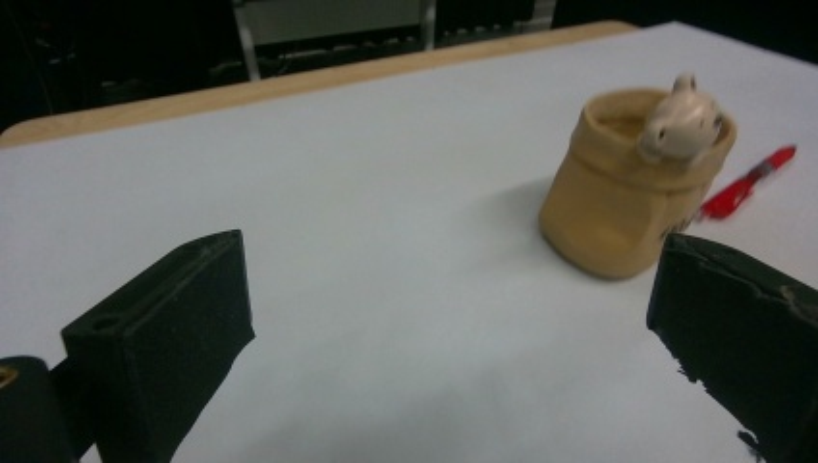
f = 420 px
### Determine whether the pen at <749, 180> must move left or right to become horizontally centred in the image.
left

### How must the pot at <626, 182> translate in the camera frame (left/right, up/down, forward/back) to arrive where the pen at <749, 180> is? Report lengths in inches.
5.3 in right, 0.5 in up, 3.7 in forward

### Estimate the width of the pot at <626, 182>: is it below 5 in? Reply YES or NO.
YES

